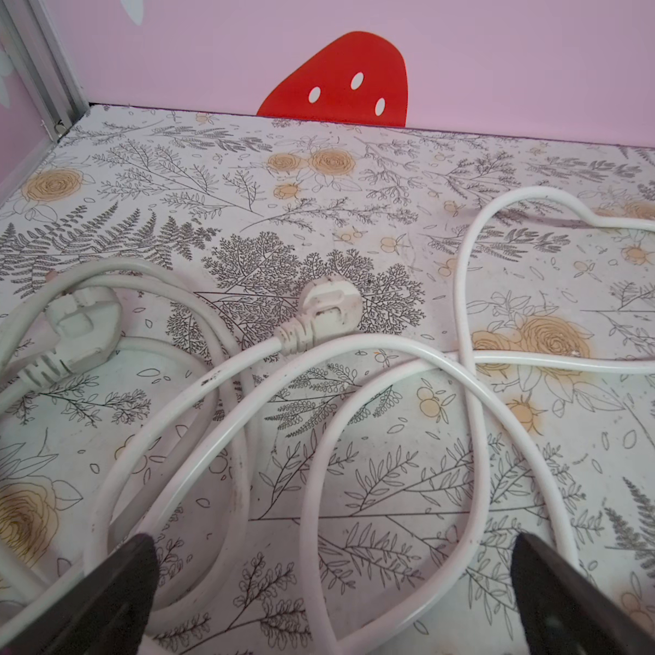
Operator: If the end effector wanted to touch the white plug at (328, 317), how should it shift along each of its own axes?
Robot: 0.5 cm to the left / 1.9 cm up / 9.6 cm forward.
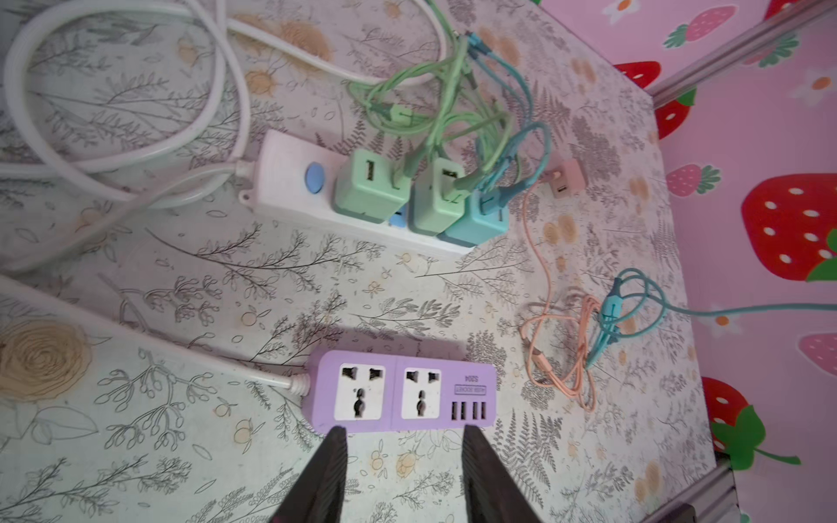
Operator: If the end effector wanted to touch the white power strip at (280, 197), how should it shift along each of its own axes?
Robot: 8.5 cm to the left / 4.1 cm up / 13.2 cm forward.
